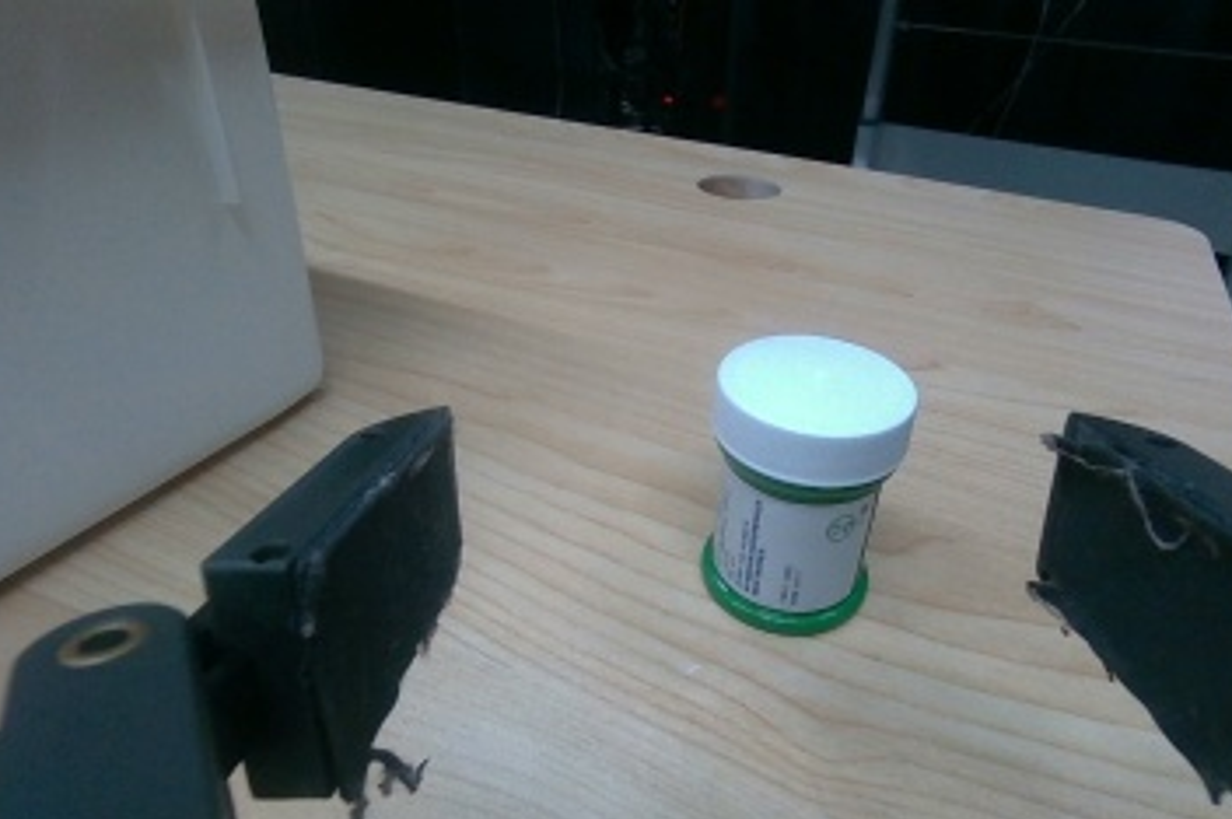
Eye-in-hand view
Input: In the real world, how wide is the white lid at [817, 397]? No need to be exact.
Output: Somewhere near 4 cm.
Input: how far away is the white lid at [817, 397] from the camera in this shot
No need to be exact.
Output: Estimated at 15 cm.
